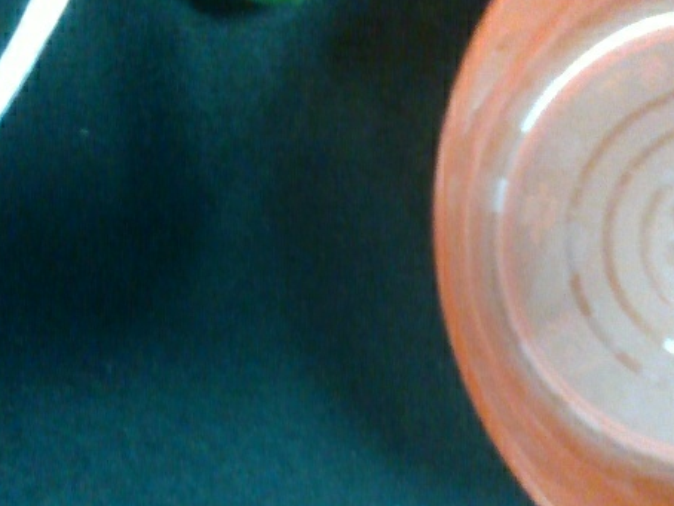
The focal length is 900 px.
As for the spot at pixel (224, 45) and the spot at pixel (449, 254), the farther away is the spot at pixel (224, 45).
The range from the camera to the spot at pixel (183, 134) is 7 inches.
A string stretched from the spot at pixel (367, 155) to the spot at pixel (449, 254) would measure 2 inches.
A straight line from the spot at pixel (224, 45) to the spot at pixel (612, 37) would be 3 inches long.
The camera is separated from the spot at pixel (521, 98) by 7 inches.
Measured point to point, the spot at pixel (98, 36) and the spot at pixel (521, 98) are 3 inches apart.
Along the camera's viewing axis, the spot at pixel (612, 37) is 7 inches out.
